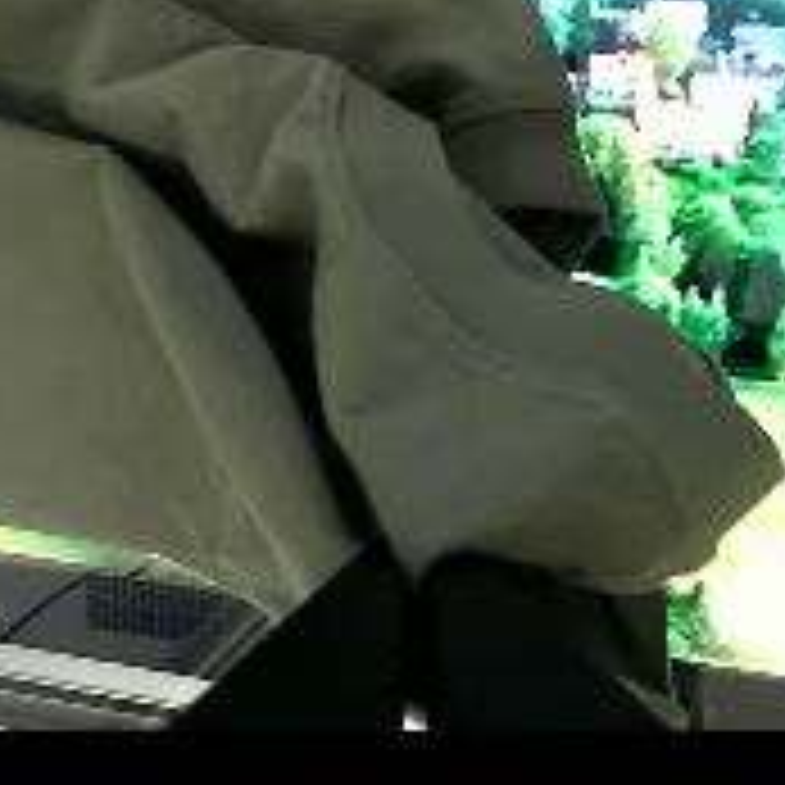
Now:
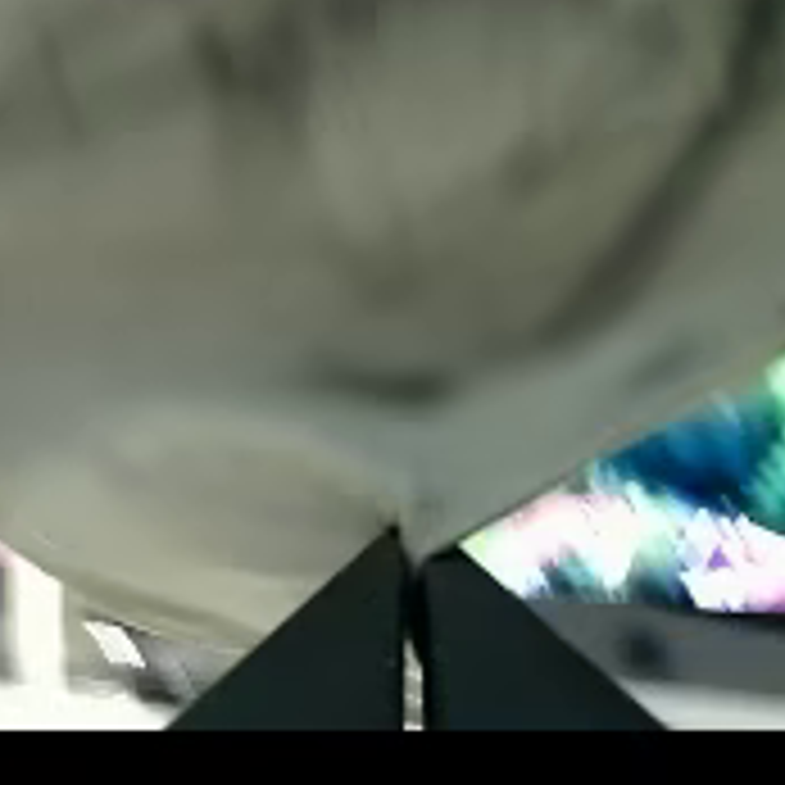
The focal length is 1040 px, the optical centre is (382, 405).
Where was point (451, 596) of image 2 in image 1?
on the gripper
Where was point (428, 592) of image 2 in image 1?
on the gripper
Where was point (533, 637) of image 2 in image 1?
on the gripper
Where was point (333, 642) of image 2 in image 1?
on the gripper
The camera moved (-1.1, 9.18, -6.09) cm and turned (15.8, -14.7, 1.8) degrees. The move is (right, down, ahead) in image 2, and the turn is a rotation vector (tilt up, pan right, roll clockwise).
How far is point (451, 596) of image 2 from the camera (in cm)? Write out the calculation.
In image 1: it moves with the camera, so can't triangulate
Estimated depth ≈ 13.4 cm
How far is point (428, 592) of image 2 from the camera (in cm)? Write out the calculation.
In image 1: it moves with the camera, so can't triangulate
Estimated depth ≈ 13.7 cm
